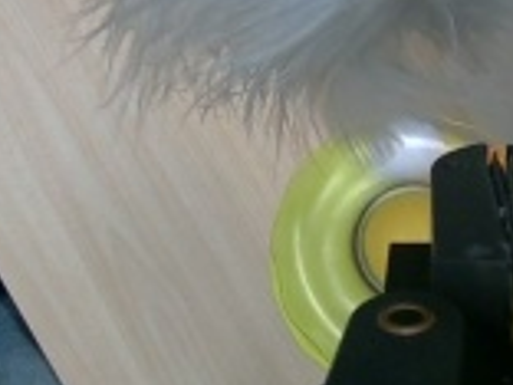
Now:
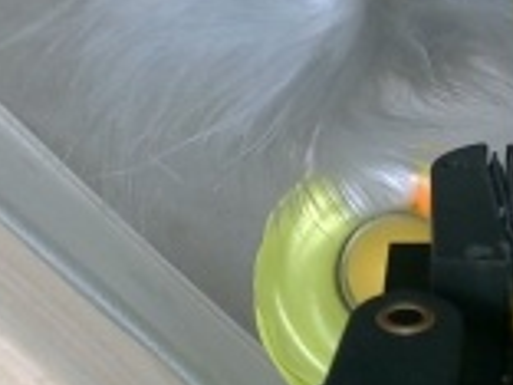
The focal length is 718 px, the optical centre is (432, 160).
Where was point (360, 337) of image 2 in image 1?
on the gripper
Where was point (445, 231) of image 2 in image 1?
on the gripper
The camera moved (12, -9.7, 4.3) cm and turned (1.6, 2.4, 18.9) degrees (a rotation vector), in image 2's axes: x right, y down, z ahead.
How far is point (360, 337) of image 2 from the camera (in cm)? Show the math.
Same point in image 1: it moves with the camera, so can't triangulate
Estimated depth ≈ 7.2 cm
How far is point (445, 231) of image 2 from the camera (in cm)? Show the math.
Same point in image 1: it moves with the camera, so can't triangulate
Estimated depth ≈ 8.9 cm
